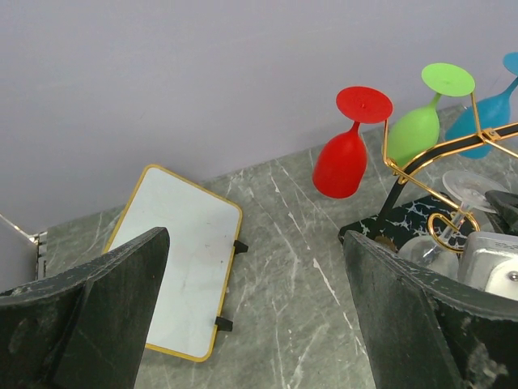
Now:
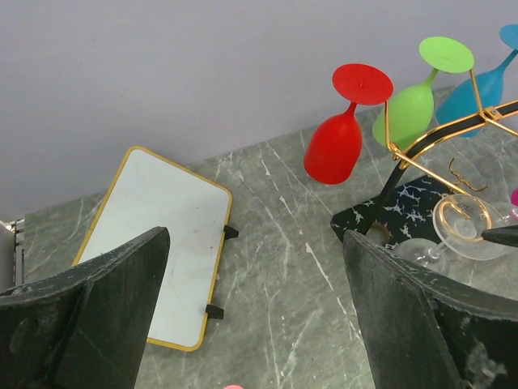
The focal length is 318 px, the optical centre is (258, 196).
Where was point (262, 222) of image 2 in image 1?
[271, 237]
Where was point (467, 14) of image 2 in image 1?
[470, 37]
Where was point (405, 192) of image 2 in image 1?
[413, 208]
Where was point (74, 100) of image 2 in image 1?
[96, 122]
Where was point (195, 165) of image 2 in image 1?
[208, 182]
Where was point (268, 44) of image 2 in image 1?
[277, 69]
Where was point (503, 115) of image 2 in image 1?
[501, 136]
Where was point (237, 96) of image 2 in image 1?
[248, 117]
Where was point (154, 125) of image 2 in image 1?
[169, 144]
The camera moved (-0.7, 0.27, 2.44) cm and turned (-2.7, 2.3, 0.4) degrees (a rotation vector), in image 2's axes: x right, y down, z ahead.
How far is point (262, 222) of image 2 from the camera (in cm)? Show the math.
In image 1: (271, 237)
Lens distortion: small
Corrected for the turn = (271, 237) rotated by (2.7, -2.3, -0.4) degrees = (258, 222)
Shift in x = 258 - 262 = -4 px, too small to triangulate
Estimated depth ≈ 62.9 cm
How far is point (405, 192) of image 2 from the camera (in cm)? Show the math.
In image 1: (413, 208)
Lens distortion: small
Corrected for the turn = (413, 208) rotated by (2.7, -2.3, -0.4) degrees = (397, 192)
Shift in x = 397 - 405 = -8 px, too small to triangulate
Estimated depth ≈ 64.7 cm
